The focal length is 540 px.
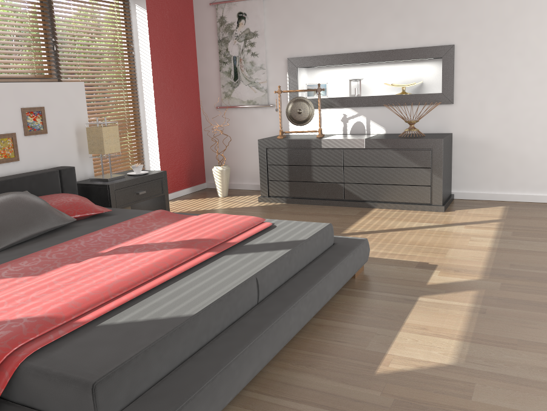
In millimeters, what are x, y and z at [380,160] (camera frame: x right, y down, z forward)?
(920, -386, 4636)

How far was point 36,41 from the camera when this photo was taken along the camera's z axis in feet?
14.0

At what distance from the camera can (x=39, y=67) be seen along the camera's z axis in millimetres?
4248

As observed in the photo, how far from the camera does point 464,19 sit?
15.2 ft

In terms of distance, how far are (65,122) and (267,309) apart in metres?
2.77

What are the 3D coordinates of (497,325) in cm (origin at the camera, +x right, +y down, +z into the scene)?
(98, 52, 238)

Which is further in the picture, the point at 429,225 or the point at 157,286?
the point at 429,225

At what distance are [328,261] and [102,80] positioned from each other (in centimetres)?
316

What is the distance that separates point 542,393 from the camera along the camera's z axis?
185 cm

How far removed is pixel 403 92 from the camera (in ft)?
16.7

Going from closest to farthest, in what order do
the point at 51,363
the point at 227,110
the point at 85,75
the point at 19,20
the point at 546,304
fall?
the point at 51,363 < the point at 546,304 < the point at 19,20 < the point at 85,75 < the point at 227,110

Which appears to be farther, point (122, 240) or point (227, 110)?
point (227, 110)

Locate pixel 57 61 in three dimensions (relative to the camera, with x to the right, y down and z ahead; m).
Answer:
(-1.81, -1.20, 4.44)

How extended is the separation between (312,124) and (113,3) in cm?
221

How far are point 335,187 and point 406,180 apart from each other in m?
0.64

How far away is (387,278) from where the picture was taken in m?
3.01

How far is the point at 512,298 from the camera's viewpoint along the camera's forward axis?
2.66 m

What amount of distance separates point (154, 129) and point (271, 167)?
1.25 metres

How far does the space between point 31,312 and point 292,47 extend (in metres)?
4.19

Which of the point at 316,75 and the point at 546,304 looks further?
the point at 316,75

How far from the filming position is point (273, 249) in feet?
8.44

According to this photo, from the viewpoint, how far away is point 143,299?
2.01 m

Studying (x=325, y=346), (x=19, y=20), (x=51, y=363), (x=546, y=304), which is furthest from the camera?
(x=19, y=20)
